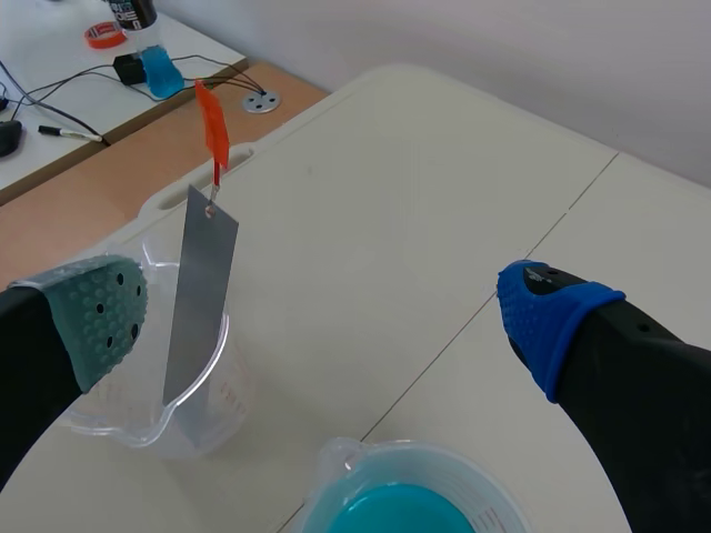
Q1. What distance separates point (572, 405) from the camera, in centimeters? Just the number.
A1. 8.8

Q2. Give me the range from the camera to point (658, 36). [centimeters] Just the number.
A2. 43.9

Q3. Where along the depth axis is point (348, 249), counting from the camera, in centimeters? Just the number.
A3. 35.3

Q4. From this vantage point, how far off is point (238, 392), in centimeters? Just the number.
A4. 25.0

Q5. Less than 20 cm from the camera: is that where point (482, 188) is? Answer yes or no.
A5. no

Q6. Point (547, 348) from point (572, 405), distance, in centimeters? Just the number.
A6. 1.2

